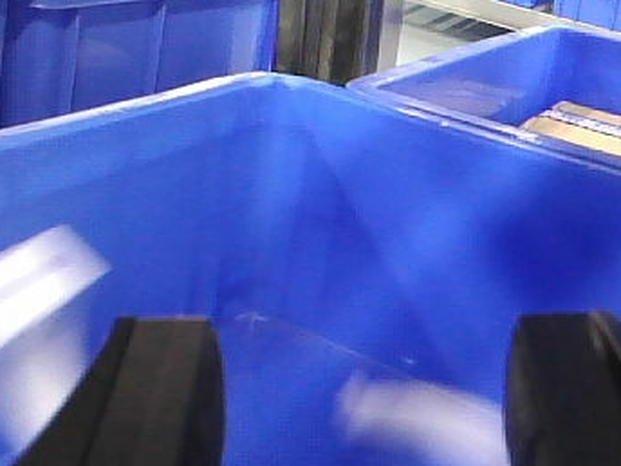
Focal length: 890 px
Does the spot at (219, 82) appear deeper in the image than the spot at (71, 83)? Nope.
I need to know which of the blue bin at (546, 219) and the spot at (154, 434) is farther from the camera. The blue bin at (546, 219) is the more distant one.
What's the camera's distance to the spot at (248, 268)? 56.8 centimetres or so.
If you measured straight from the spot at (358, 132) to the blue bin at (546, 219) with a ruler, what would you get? Estimated: 11.8 centimetres.
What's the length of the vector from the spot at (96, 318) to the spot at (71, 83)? Estimated: 28.6 centimetres.
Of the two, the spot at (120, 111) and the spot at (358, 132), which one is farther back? It would be the spot at (358, 132).
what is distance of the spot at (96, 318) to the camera 45.9 centimetres from the camera.
